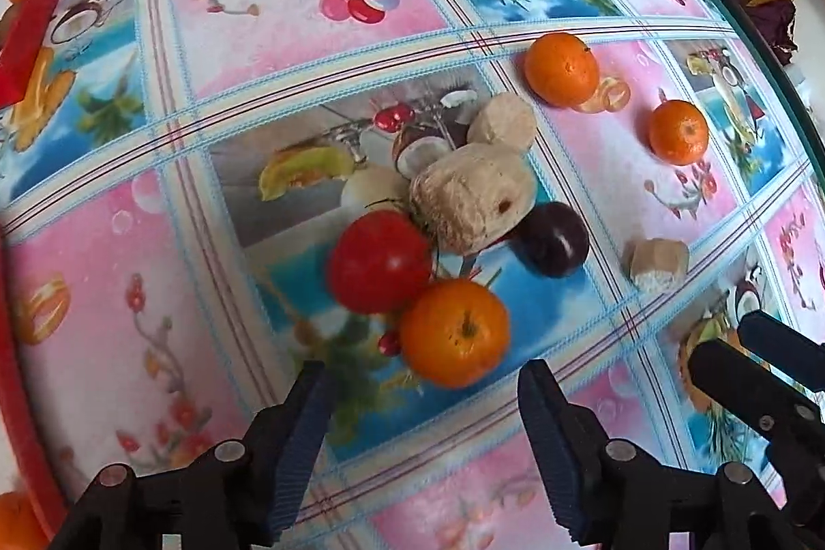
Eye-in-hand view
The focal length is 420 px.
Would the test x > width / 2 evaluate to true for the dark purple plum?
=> yes
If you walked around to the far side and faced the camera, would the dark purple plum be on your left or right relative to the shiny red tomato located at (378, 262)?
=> left
